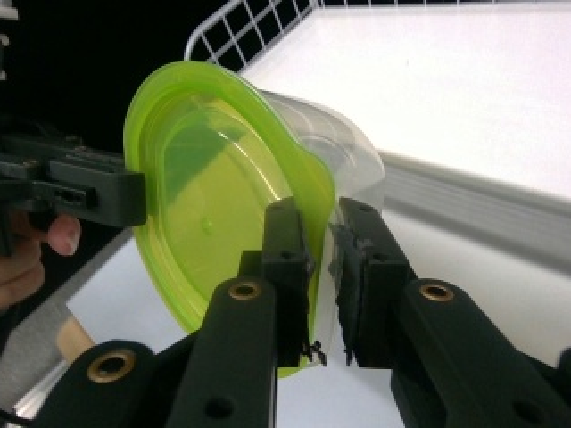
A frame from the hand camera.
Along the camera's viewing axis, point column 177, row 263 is 18.6 cm out.
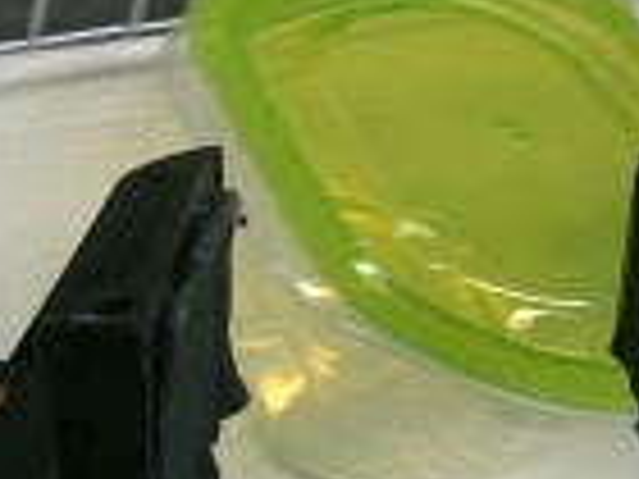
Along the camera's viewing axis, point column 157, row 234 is 8.5 cm out.
